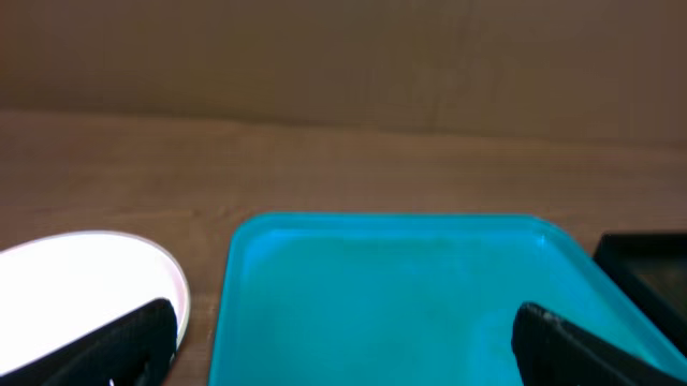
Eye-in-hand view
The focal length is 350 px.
What's the additional depth of pixel (256, 24) compared with the tray at (397, 290), in cm? If something is missing from the image, reply "None".

17.9

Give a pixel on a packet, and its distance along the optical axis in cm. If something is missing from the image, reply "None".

None

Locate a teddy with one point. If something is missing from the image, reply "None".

None

